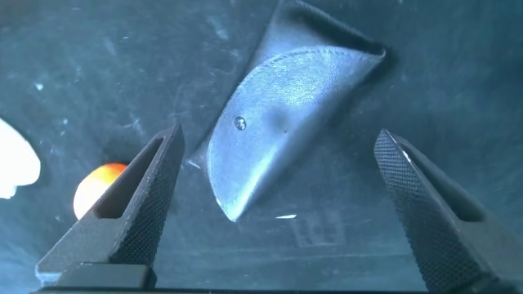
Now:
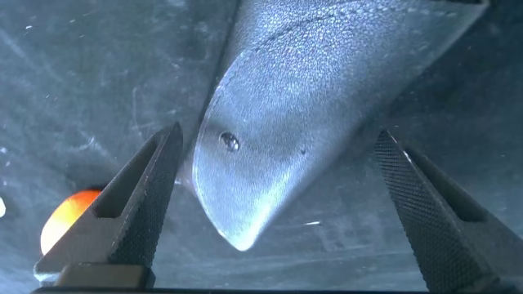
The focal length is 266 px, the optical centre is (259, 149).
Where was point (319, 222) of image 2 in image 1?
[294, 216]
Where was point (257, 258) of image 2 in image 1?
[239, 249]
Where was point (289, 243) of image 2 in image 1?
[268, 236]
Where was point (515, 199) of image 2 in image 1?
hidden
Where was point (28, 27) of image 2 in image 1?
[125, 37]
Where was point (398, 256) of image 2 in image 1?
[357, 259]
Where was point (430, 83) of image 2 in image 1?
[372, 108]
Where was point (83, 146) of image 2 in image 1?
[127, 125]
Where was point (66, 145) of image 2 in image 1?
[115, 123]
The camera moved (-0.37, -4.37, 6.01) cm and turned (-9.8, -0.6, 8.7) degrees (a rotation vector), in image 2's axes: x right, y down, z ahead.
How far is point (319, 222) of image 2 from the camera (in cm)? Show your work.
Same point in image 1: (294, 216)
Lens distortion: small
Corrected for the turn = (294, 216) rotated by (9.8, 0.6, -8.7) degrees = (302, 163)
Parallax in y = 163 - 222 = -59 px
Pixels from centre = 163 - 149 = 14 px
Depth = (focal length × move down - pixels from centre × move ahead) / parallax = (266 × (-4.37) - 14 × 6.01) / (-59) = (-1162.42 - 84.14) / (-59) = -1246.56 / (-59) = 21.1 cm
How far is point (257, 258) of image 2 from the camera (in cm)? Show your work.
Same point in image 1: (239, 249)
Lens distortion: small
Corrected for the turn = (239, 249) rotated by (9.8, 0.6, -8.7) degrees = (254, 201)
Parallax in y = 201 - 258 = -57 px
Pixels from centre = 201 - 149 = 52 px
Depth = (focal length × move down - pixels from centre × move ahead) / parallax = (266 × (-4.37) - 52 × 6.01) / (-57) = (-1162.42 - 312.52) / (-57) = -1474.94 / (-57) = 25.9 cm
